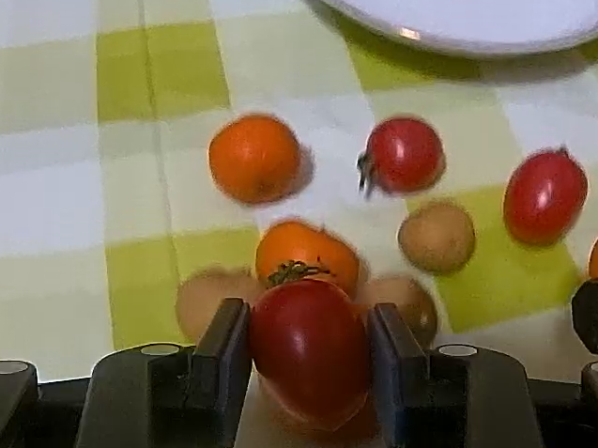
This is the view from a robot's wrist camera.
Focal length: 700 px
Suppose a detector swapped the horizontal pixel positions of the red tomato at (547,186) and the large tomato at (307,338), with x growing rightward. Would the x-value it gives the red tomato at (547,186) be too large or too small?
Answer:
Too small.
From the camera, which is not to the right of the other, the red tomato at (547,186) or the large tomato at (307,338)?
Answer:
The large tomato.
